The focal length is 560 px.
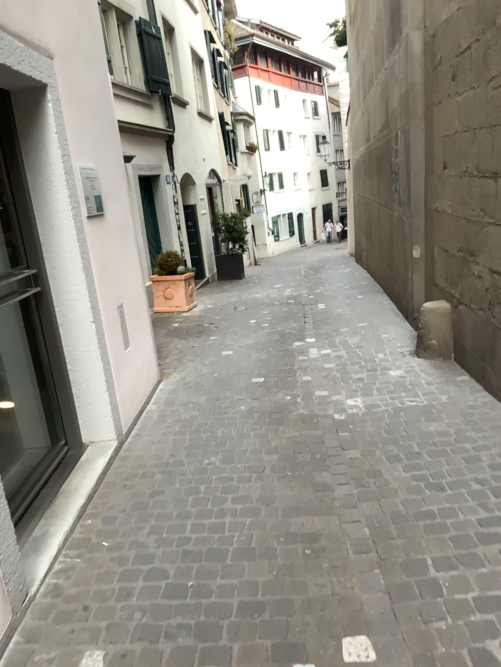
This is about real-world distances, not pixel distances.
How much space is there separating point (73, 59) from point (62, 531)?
280 centimetres

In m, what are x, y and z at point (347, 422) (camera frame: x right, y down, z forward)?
(0.62, 0.59, 3.62)

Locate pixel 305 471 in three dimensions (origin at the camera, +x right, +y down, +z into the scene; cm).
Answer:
(29, 76, 302)

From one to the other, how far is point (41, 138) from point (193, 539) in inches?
86.0

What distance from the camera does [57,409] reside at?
3330 millimetres

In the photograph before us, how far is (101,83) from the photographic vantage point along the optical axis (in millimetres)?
3781

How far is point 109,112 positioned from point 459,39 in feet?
8.37

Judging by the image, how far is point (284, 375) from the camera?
469cm

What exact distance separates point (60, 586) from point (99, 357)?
1.45 metres

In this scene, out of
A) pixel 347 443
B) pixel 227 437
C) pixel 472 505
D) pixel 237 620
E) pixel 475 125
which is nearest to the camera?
pixel 237 620

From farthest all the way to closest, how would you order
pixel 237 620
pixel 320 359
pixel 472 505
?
pixel 320 359 > pixel 472 505 > pixel 237 620

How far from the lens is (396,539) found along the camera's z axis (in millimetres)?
2363

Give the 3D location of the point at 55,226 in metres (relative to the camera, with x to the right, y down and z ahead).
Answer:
(-1.09, -0.58, 3.11)

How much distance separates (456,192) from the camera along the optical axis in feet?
13.9

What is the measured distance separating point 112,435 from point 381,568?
1829 millimetres

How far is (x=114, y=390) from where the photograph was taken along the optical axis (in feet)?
11.4

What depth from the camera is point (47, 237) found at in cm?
311

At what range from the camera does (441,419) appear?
346cm

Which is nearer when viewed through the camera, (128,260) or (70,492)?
(70,492)

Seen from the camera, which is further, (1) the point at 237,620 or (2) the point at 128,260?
(2) the point at 128,260

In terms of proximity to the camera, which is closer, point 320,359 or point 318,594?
point 318,594

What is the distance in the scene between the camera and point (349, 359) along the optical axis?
4.90 metres

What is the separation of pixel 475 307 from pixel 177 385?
239cm
